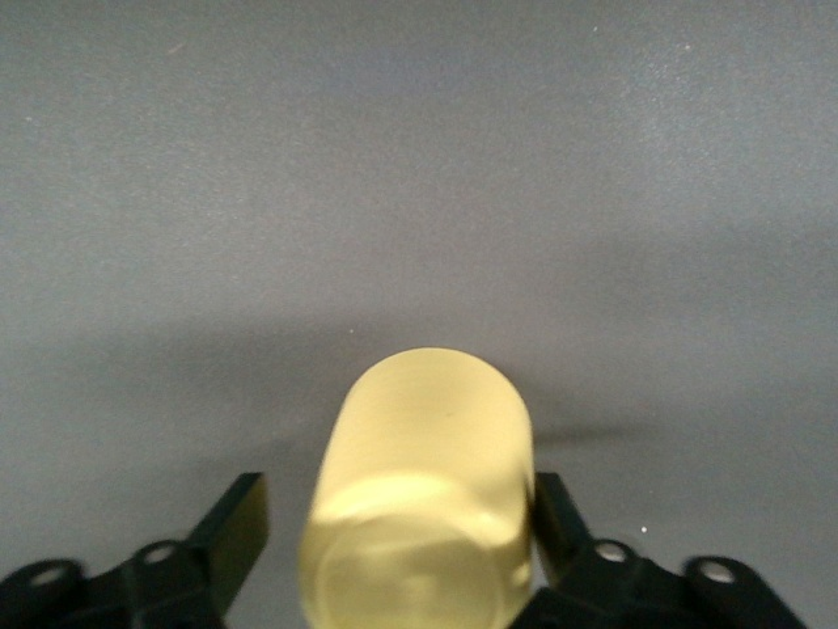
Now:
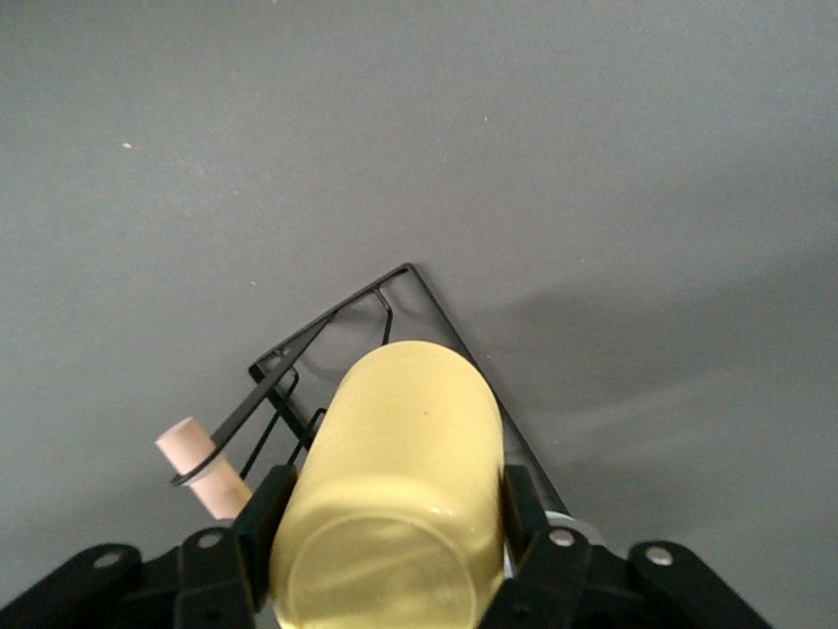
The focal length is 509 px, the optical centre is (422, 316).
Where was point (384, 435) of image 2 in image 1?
moved
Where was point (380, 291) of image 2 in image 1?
out of view
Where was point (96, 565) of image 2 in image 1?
on the gripper
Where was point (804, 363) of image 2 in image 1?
out of view
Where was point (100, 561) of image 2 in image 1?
on the gripper
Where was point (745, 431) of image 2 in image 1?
out of view
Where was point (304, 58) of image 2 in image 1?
out of view
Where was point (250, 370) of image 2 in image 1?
out of view
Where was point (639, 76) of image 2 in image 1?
[200, 460]
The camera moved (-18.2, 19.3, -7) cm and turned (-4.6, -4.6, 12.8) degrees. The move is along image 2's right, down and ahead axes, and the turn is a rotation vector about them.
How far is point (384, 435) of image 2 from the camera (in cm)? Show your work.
In image 1: it moved, so can't triangulate
Estimated depth ≈ 13.1 cm
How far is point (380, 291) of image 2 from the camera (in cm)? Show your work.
In image 1: out of view, so can't triangulate
Estimated depth ≈ 32.7 cm
